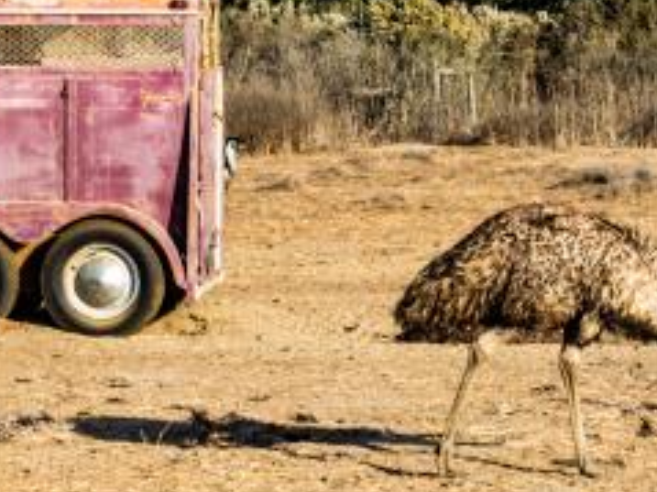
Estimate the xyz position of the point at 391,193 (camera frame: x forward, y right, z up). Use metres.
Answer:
(24.91, 0.64, 0.53)

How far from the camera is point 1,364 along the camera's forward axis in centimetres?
1509

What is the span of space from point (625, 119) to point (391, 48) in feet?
14.8

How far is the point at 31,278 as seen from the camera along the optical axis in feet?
54.6

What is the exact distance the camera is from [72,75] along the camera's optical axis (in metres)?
16.2

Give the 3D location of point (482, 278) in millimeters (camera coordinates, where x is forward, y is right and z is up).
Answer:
(10874, 675, -144)

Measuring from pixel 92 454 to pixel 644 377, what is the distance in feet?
13.0

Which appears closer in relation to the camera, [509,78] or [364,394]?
[364,394]

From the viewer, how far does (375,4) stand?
38.1 metres

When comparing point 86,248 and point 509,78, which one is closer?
point 86,248

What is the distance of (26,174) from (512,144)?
12.9 metres

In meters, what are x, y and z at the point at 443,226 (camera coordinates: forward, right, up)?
(22.83, 1.07, 0.18)

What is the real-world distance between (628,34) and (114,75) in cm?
1655

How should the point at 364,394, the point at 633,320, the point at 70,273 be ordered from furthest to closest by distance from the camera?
1. the point at 70,273
2. the point at 364,394
3. the point at 633,320

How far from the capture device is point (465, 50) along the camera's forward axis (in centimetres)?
3153

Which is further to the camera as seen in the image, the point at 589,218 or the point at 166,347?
the point at 166,347

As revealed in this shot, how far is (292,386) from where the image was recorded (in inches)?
559

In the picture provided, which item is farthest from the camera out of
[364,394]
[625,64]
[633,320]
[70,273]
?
[625,64]

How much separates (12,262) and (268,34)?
17.5 meters

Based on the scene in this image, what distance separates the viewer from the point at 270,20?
3590 cm

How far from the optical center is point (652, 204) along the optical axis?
23555mm

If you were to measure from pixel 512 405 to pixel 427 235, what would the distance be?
30.3 feet

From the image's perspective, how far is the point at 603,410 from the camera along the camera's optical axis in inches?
510
